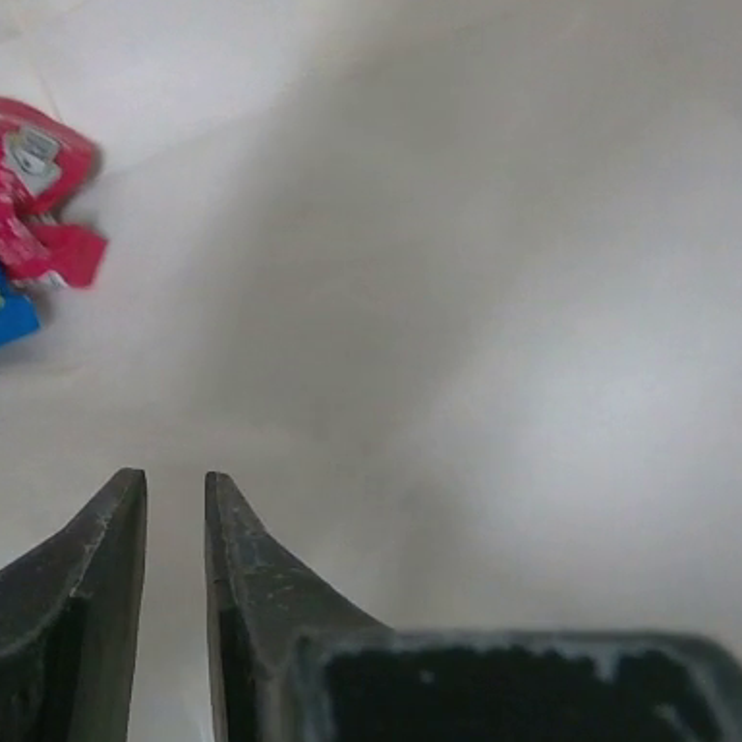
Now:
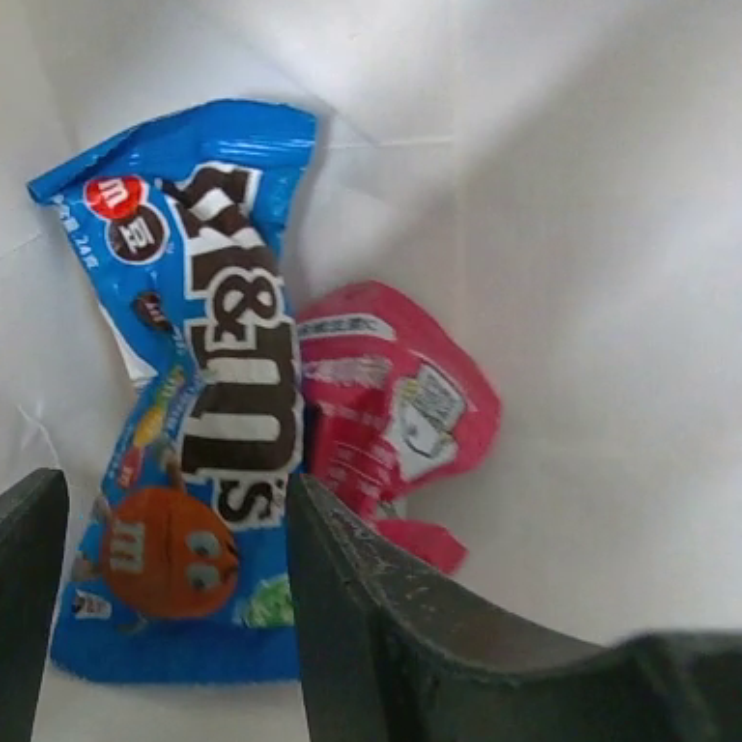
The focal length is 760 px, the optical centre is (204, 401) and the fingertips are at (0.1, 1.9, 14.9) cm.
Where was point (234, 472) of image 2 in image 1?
out of view
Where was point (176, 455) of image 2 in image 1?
out of view
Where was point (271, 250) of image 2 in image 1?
out of view
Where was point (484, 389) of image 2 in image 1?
[76, 137]
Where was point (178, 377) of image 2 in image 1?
out of view
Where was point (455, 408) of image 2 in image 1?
[52, 147]
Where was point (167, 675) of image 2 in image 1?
out of view
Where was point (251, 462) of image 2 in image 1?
out of view
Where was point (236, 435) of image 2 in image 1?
out of view
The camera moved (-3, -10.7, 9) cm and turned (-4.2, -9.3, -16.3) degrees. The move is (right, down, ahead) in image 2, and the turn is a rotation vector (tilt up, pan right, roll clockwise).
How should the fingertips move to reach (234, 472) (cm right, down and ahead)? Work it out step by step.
Match in image 1: out of view, so can't triangulate
Estimated depth ~ 16.0 cm
Right of the camera = (x - centre x) * depth / focal length = (234 - 204) * 16.0 / 760 = 0.6 cm
Down from the camera = (y - centre y) * depth / focal length = (472 - 401) * 16.0 / 760 = 1.5 cm
Offset = (right, down, depth) - fingertips = (0.6, 1.5, 16.0) - (0.1, 1.9, 14.9) = (0.5, -0.4, 1.1) cm
Would the fingertips close on that exact spot? maybe
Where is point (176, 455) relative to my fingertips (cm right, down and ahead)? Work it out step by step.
Match in image 1: out of view, so can't triangulate
Estimated depth ~ 16.2 cm
Right of the camera = (x - centre x) * depth / focal length = (176 - 204) * 16.2 / 760 = -0.6 cm
Down from the camera = (y - centre y) * depth / focal length = (455 - 401) * 16.2 / 760 = 1.2 cm
Offset = (right, down, depth) - fingertips = (-0.6, 1.2, 16.2) - (0.1, 1.9, 14.9) = (-0.7, -0.7, 1.3) cm
Would the fingertips close on that exact spot? maybe
